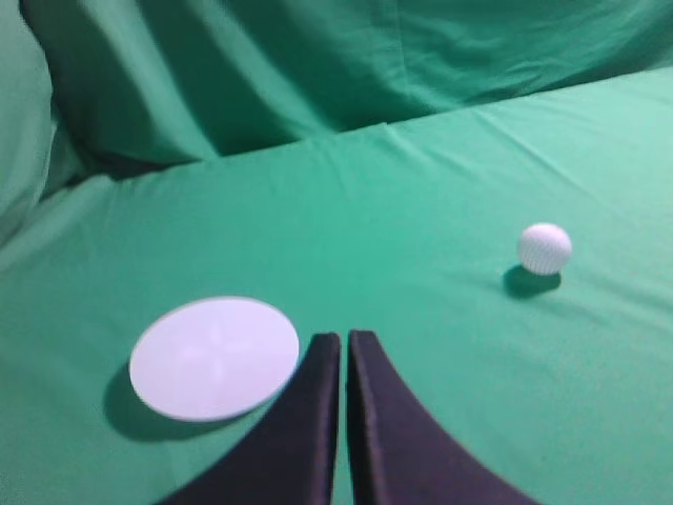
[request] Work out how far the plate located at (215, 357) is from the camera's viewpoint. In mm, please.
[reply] 373 millimetres.
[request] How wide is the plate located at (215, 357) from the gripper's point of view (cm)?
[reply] 11.7 centimetres.
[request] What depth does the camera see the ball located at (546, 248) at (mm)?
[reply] 393 millimetres.
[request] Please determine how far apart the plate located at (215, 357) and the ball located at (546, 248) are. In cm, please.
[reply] 25.9 centimetres.
